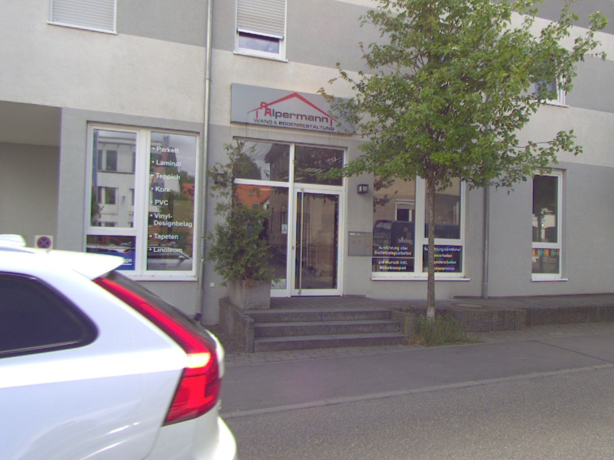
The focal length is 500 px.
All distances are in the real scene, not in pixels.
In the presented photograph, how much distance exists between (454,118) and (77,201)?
6.40 meters

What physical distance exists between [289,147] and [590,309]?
714cm

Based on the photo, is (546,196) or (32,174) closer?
(32,174)

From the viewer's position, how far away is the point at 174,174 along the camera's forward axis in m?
9.33

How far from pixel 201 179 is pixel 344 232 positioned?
3017mm

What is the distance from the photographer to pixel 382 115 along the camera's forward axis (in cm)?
853

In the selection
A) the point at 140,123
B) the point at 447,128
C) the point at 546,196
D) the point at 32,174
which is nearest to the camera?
the point at 447,128

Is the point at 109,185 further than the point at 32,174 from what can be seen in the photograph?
No

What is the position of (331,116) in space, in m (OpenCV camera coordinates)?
(0.48, -2.13, 9.74)

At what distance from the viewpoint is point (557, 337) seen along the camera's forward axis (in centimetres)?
827

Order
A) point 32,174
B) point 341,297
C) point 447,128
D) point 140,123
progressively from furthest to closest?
point 32,174 > point 341,297 > point 140,123 > point 447,128

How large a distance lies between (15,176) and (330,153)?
289 inches

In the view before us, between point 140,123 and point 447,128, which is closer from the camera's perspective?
point 447,128

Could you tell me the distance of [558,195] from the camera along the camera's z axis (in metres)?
12.3

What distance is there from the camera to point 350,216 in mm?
10271

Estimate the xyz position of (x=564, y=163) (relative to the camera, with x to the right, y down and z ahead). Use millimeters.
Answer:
(6380, -1579, 12181)

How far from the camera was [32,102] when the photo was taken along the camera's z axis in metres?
8.49

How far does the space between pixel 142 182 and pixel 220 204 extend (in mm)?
1905

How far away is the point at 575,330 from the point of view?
8.90 meters

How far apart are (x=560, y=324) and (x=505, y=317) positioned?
41.6 inches

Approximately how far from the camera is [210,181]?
30.7 ft

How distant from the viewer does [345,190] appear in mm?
10226

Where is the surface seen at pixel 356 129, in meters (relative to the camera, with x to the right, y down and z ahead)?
(1.04, -2.00, 10.33)
